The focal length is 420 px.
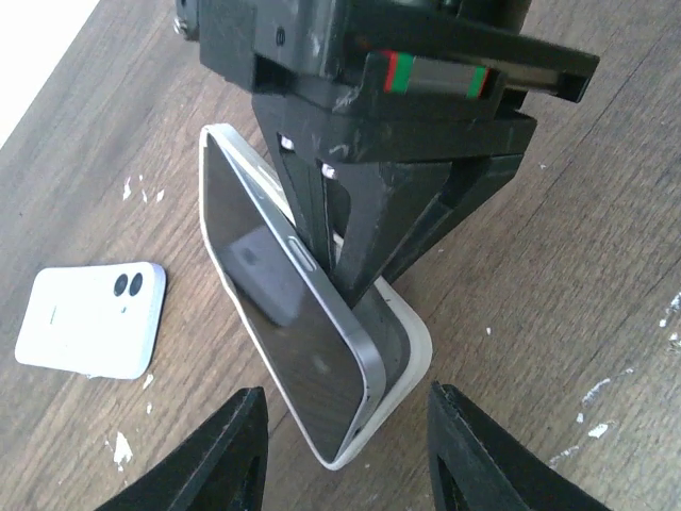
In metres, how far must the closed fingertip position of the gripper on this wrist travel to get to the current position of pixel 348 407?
0.04

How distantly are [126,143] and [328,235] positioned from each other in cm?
30.0

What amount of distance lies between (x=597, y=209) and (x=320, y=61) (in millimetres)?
151

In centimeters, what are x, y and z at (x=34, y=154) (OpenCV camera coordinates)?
(-33.5, -11.3, 44.5)

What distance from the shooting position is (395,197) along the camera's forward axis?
94 millimetres

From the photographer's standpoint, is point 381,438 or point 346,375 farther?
point 381,438

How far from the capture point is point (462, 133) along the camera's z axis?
9.3 centimetres

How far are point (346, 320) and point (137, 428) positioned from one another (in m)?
0.20

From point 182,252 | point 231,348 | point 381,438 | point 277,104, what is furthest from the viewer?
point 182,252

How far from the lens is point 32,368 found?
1.063ft

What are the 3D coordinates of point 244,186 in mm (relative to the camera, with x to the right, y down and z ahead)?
(-39, -28, 162)

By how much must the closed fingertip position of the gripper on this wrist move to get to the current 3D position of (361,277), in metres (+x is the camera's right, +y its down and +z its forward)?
(0.004, -0.029, 0.030)

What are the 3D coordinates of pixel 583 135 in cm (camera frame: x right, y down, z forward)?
(10.5, -5.4, 18.1)

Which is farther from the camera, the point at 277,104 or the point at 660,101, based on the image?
the point at 660,101

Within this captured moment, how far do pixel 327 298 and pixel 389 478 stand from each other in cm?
9.6

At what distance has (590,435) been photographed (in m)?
0.15

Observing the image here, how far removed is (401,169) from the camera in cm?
8.9

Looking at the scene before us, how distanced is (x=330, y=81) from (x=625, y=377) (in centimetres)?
14.9

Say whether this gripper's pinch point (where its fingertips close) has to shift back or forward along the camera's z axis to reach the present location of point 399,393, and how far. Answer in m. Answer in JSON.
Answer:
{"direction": "forward", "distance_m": 0.041}

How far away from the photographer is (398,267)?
13.8 centimetres

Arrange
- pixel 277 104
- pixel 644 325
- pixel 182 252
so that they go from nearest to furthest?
pixel 277 104 → pixel 644 325 → pixel 182 252

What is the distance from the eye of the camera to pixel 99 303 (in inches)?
11.30

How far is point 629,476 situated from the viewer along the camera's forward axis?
0.14 meters

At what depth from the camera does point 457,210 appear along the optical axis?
0.12 metres

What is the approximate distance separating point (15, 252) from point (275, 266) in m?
0.38

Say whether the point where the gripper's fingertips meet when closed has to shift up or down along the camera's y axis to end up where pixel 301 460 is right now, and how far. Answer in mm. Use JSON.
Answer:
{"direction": "down", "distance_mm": 61}

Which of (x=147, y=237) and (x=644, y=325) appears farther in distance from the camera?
(x=147, y=237)
